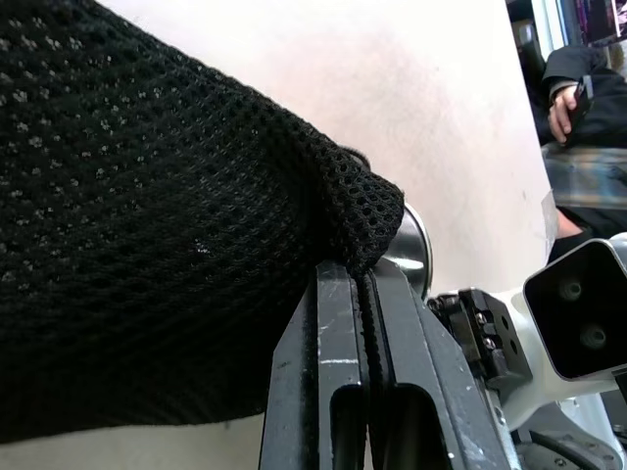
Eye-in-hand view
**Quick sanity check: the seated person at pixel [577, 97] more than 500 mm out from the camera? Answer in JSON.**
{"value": true}

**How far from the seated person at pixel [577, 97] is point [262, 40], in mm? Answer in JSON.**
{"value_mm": 871}

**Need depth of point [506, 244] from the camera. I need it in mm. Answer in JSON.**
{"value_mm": 385}

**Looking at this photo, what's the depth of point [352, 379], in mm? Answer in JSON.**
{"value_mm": 59}

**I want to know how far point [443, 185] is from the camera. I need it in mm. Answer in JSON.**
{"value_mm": 288}

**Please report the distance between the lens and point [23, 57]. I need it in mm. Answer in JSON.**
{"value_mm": 68}

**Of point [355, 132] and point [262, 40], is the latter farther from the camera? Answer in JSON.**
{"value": false}

